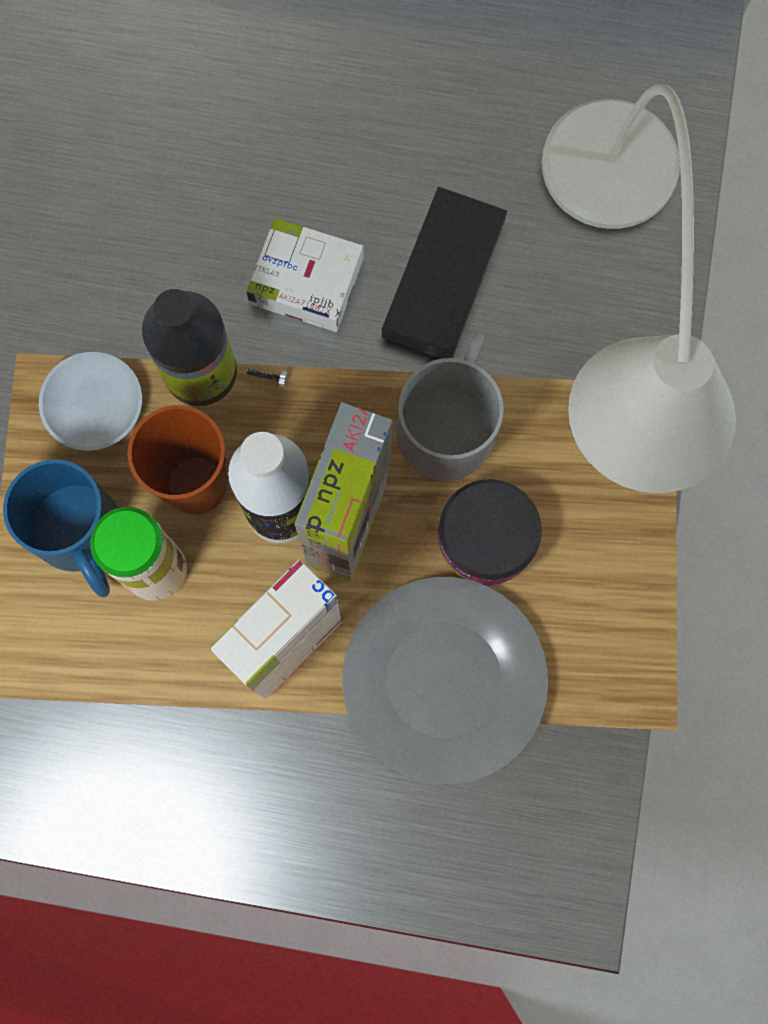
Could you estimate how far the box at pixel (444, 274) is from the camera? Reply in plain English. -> The depth is 105.7 cm.
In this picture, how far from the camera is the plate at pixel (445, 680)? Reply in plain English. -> 100.4 cm.
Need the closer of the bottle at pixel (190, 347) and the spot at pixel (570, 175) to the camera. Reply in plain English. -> The bottle at pixel (190, 347) is nearer.
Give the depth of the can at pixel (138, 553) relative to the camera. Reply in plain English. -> Close to 89.1 cm.
